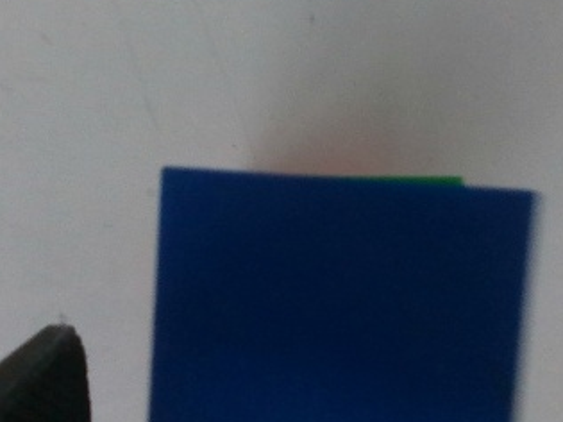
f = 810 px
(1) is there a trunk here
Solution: No
(2) From where this photo was taken, how far away is the blue cube @ (336, 333)? Reply in plain English.
Solution: Roughly 6.2 inches from the viewpoint.
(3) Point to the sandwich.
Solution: There isn't a sandwich in this view.
(4) Compute the depth of the spot at pixel (18, 362) in camera coordinates. Reply in plain English.
Solution: I'd estimate 4.1 inches.
